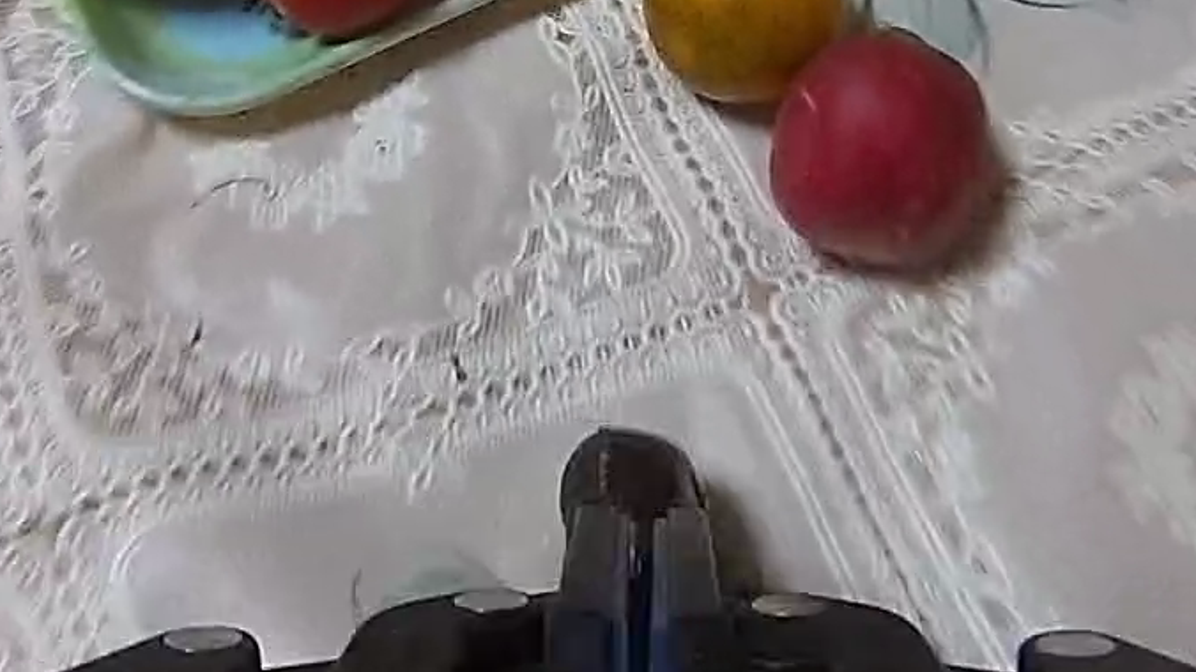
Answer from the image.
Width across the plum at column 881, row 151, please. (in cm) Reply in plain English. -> Measured across, the plum at column 881, row 151 comes to 4.1 cm.
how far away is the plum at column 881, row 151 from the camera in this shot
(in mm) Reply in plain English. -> Along the camera's viewing axis, the plum at column 881, row 151 is 223 mm out.
